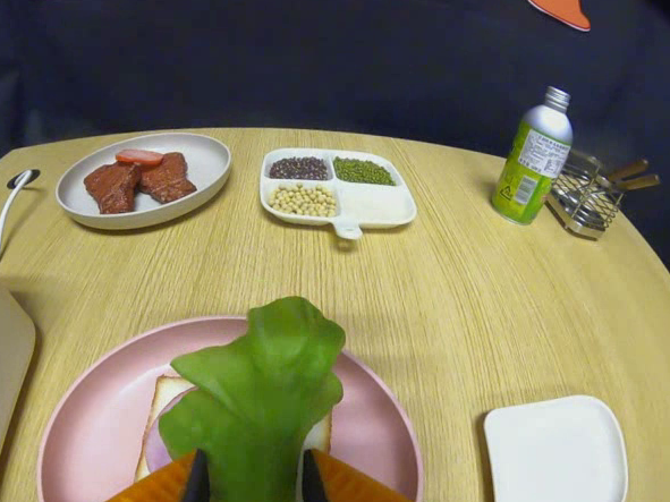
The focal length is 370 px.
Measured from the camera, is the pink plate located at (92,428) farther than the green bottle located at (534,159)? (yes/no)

No.

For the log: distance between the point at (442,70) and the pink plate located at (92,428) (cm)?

71 cm.

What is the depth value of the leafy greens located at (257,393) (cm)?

15 cm.

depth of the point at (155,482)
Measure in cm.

9 cm.

